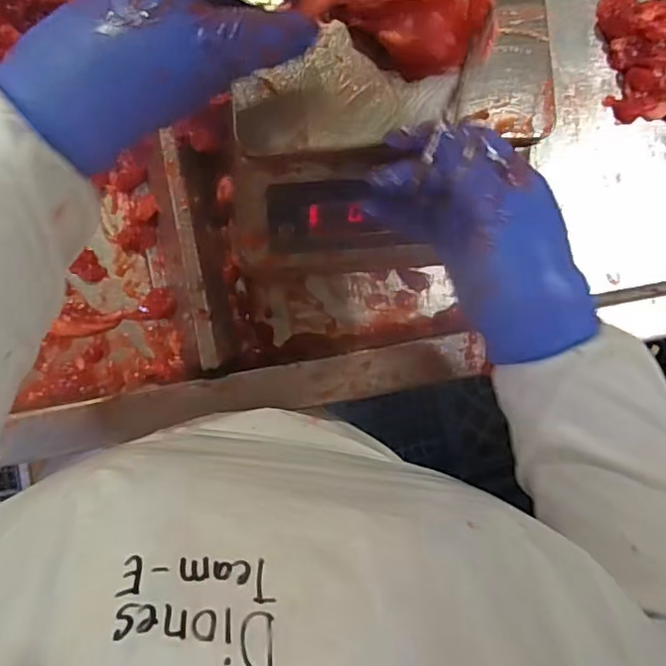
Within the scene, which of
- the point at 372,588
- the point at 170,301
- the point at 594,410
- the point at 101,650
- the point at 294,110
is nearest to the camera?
the point at 101,650

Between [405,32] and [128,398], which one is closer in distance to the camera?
[405,32]

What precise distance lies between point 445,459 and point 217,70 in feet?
3.40

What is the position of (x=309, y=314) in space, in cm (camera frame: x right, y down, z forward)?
(-2.3, -1.9, 50.6)

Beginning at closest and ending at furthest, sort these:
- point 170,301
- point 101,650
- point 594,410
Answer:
1. point 101,650
2. point 594,410
3. point 170,301

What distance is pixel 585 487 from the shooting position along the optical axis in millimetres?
349

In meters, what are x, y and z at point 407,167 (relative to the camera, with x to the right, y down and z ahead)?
(0.045, -0.104, 0.349)

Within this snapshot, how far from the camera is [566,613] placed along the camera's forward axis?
0.829ft

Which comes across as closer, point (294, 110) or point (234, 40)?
point (234, 40)

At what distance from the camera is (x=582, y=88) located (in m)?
0.53

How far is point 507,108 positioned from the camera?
398mm

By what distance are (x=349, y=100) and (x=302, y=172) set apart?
0.196ft

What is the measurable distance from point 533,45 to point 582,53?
17.5 centimetres

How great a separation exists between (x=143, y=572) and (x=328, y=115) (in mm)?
292

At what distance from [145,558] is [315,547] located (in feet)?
0.21

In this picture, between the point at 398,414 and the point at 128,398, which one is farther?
the point at 398,414

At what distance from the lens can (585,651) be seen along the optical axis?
0.24 m

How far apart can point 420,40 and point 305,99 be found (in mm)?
82

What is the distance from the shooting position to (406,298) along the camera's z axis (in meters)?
0.52

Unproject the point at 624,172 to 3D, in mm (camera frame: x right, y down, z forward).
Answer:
(271, -154, 548)

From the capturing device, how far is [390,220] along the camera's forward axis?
1.310ft

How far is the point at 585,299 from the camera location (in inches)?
13.39

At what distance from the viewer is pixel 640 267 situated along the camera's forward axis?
1.818ft
